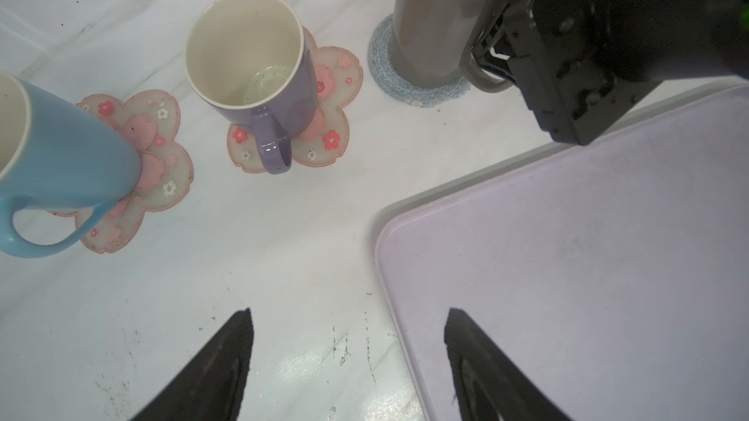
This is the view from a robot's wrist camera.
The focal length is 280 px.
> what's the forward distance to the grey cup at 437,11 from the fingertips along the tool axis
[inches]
5.4 inches
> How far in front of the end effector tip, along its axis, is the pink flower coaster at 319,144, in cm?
18.7 centimeters
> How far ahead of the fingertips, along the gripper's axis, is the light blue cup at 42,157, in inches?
3.9 inches
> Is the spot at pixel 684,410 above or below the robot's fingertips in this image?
Below
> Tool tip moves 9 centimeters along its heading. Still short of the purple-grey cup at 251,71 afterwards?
Yes
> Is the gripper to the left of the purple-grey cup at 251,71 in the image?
No
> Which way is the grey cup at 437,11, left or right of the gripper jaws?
Right
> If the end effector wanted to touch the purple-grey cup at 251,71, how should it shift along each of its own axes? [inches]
Left: 3.8 inches; up: 1.8 inches; forward: 8.6 inches
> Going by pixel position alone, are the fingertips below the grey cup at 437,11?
Yes
